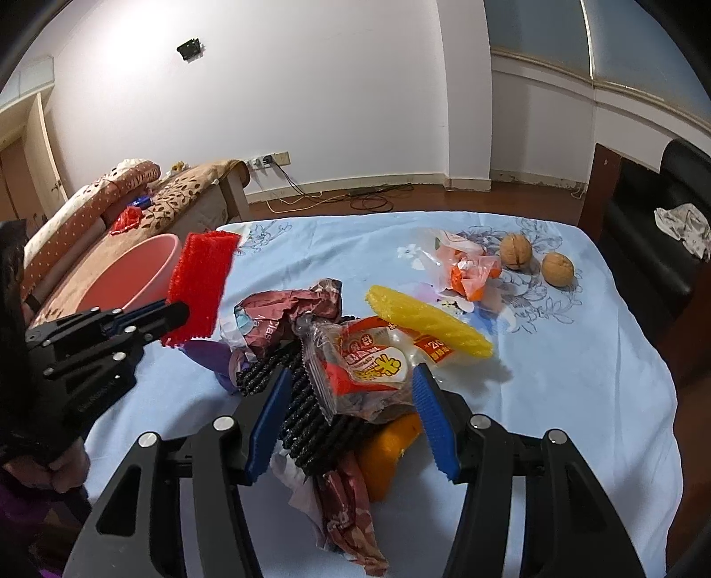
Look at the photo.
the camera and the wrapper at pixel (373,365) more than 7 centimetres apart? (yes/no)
yes
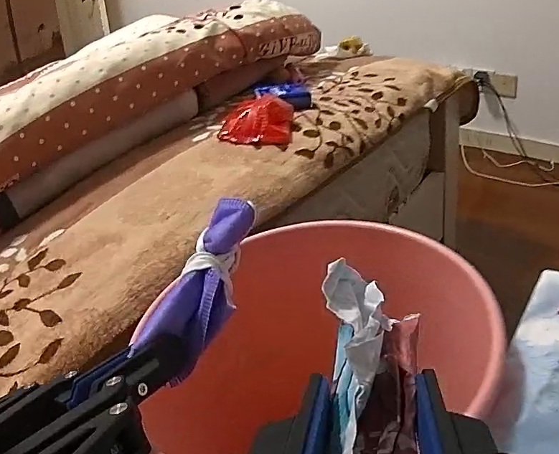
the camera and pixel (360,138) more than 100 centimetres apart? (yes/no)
no
